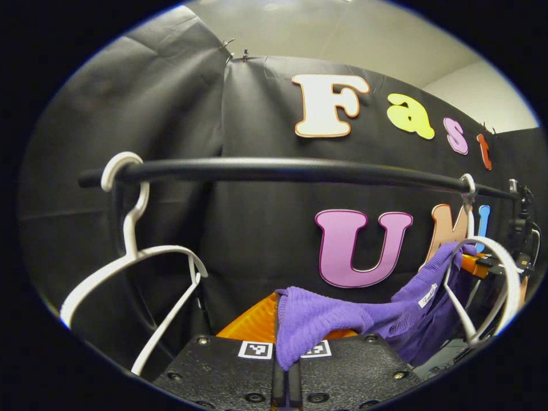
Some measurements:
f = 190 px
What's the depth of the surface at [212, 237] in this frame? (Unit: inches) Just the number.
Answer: 18.8
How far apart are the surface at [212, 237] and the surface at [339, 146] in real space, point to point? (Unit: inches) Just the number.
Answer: 18.5
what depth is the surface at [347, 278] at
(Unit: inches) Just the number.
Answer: 19.0
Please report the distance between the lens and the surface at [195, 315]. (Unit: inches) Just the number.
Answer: 17.2
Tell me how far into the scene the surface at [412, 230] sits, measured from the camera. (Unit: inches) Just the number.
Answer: 18.4
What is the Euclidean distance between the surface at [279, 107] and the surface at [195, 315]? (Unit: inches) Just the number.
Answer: 31.4
